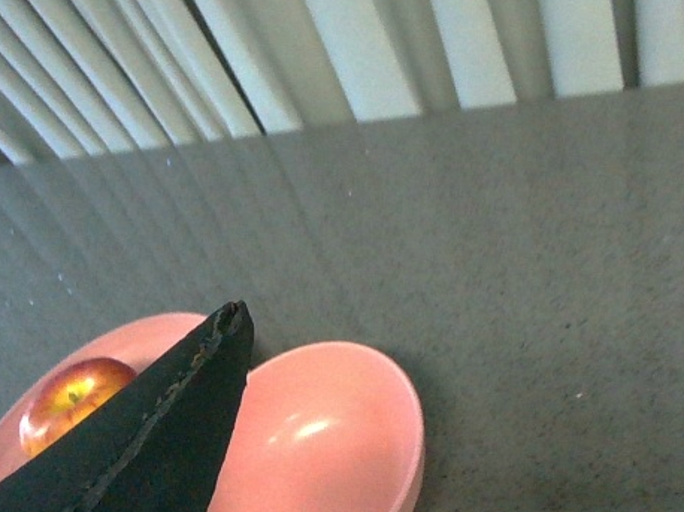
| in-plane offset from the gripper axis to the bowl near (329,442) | Left 67 millimetres, down 246 millimetres. |
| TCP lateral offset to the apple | Left 226 millimetres. |
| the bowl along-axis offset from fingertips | 154 millimetres. |
